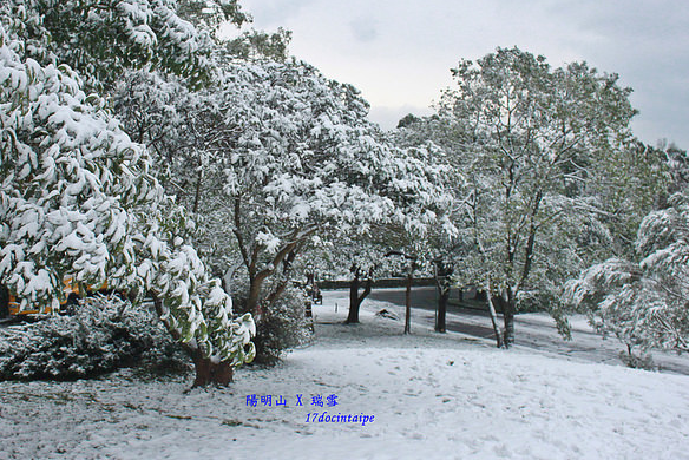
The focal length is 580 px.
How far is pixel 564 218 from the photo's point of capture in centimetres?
1753

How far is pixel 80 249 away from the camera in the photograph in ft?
12.4

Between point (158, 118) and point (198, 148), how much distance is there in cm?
82

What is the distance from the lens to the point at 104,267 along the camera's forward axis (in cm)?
389

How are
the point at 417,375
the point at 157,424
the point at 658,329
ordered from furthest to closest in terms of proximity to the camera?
the point at 658,329, the point at 417,375, the point at 157,424

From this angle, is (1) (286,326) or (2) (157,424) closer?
(2) (157,424)

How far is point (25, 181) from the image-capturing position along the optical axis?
4.11 metres

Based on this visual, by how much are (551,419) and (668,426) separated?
1.34 meters

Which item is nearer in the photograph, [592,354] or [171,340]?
[171,340]

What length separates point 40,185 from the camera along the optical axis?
397 centimetres

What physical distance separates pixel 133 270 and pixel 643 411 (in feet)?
22.4

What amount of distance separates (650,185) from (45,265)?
51.1ft

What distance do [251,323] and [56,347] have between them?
5.94 meters

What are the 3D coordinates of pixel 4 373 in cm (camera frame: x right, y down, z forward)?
(-587, 247, 963)

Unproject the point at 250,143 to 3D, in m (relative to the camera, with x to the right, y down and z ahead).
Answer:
(-1.29, -1.19, 7.82)

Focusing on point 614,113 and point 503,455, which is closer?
point 503,455

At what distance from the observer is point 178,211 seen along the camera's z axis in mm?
5596

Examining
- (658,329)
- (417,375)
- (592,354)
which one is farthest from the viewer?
(592,354)

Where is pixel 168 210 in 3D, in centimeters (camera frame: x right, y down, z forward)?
(-185, -20, 594)

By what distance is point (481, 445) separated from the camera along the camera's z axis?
6.36 metres

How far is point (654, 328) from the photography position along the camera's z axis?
13051mm

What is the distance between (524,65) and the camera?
17.2 metres

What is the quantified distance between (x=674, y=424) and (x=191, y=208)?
25.2ft
